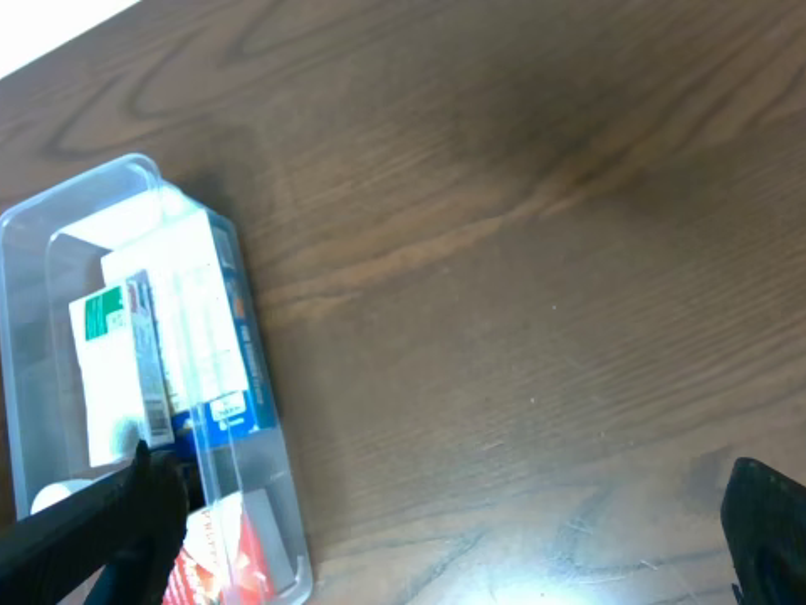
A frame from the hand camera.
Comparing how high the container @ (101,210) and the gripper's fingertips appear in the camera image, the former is higher.
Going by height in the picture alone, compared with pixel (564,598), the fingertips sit higher.
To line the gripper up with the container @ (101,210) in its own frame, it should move 25.2 centimetres left and 3.1 centimetres down.
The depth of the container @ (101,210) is 38.4 centimetres.
